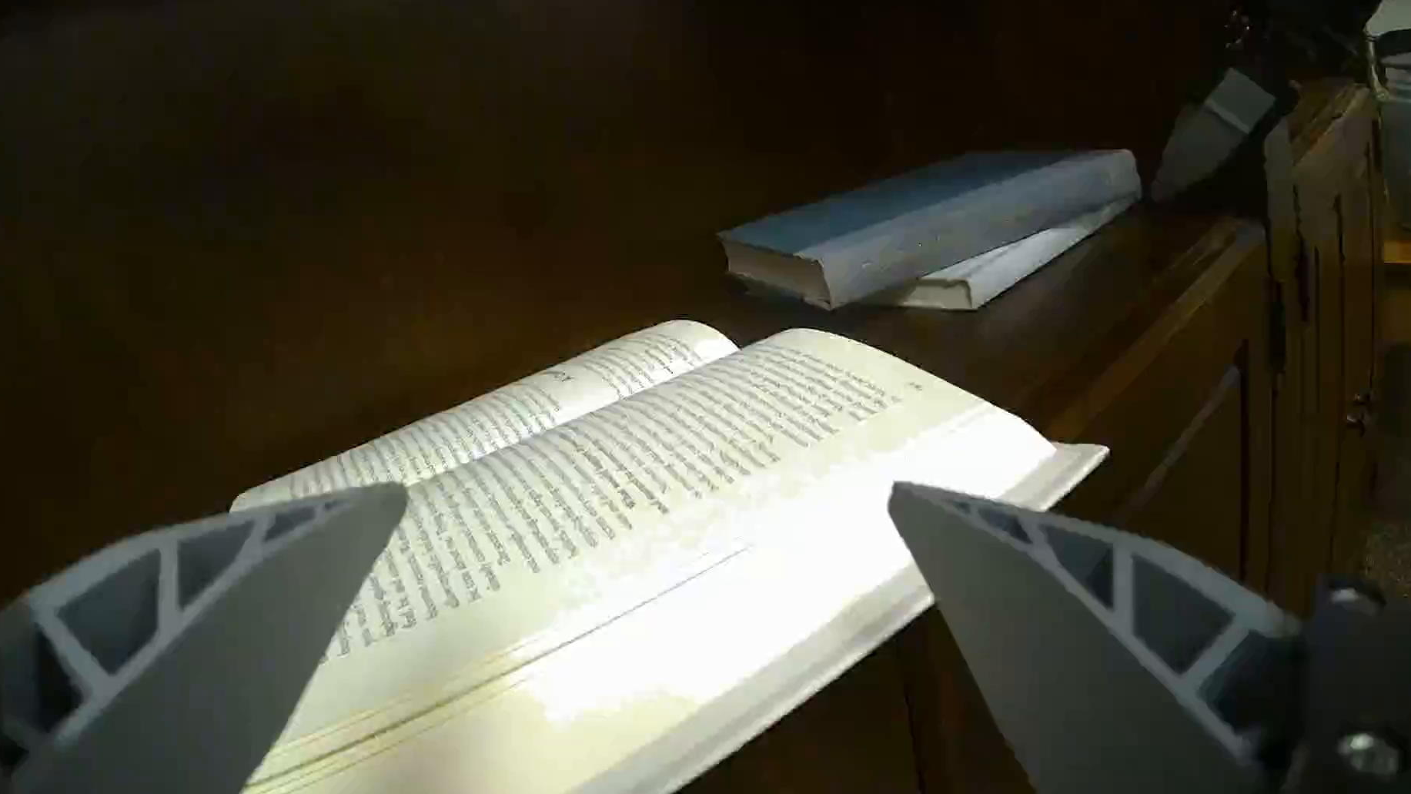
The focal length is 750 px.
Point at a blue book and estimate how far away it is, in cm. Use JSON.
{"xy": [840, 249], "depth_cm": 44.3}
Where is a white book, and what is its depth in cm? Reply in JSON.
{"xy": [963, 286], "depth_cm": 41.3}
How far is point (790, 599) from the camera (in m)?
0.177
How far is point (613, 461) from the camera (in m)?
0.229
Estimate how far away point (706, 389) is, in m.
0.265
